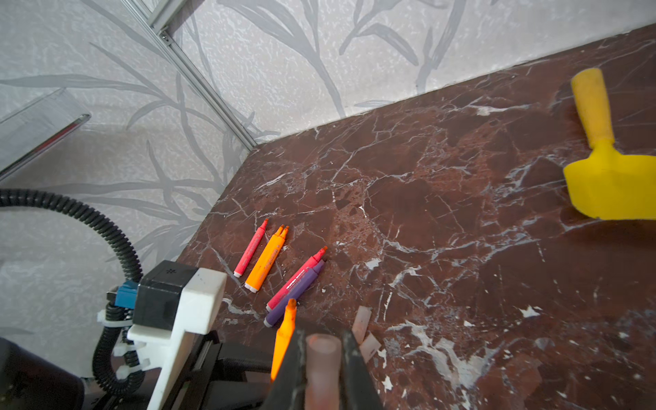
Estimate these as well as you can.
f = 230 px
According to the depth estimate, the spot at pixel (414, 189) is 347 millimeters from the camera.
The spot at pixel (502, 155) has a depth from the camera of 306 millimeters.
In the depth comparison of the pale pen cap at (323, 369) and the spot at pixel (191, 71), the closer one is the pale pen cap at (323, 369).
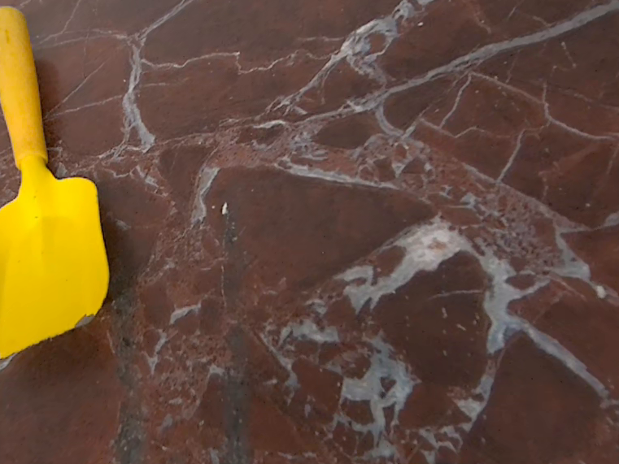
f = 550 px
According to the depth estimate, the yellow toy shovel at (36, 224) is 245 millimeters from the camera.
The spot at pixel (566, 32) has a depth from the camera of 282 millimeters.
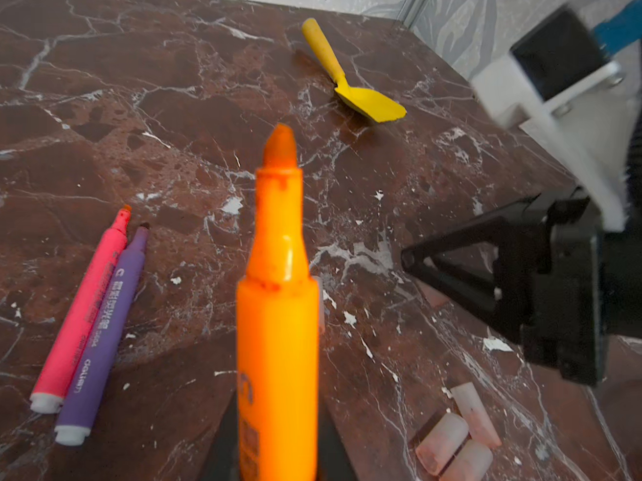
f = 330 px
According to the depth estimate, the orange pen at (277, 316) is 54 millimeters from the camera.
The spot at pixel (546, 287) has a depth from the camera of 153 millimeters.
